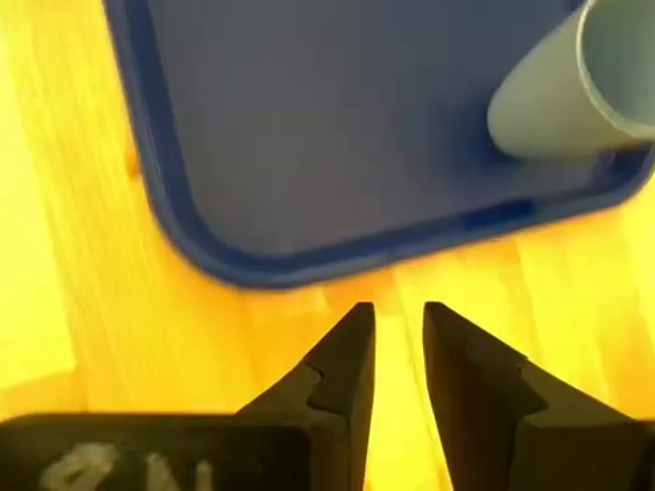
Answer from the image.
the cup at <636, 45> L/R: right
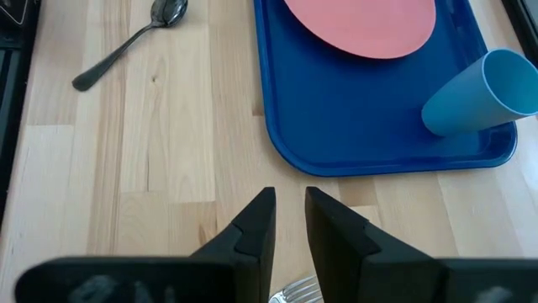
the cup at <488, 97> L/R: right
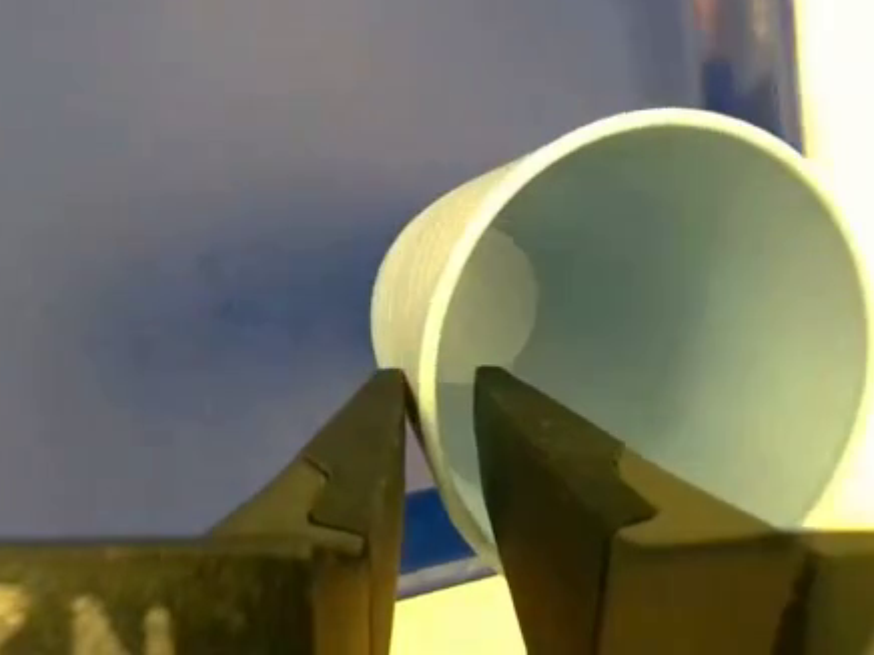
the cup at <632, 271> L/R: right
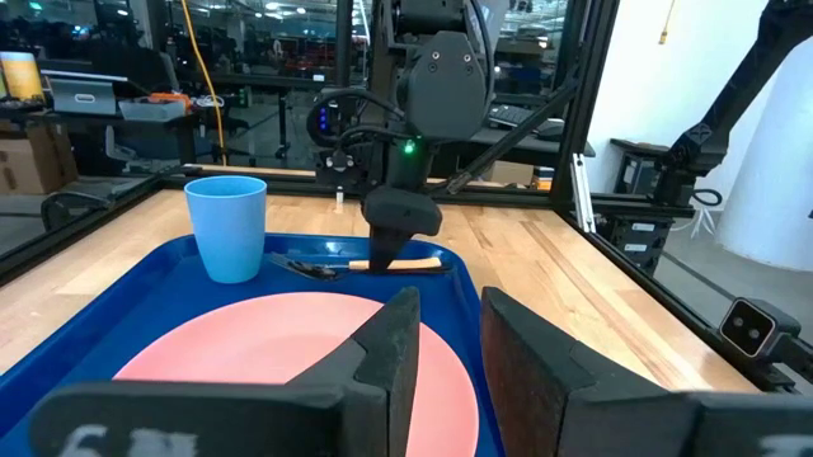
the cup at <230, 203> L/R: left
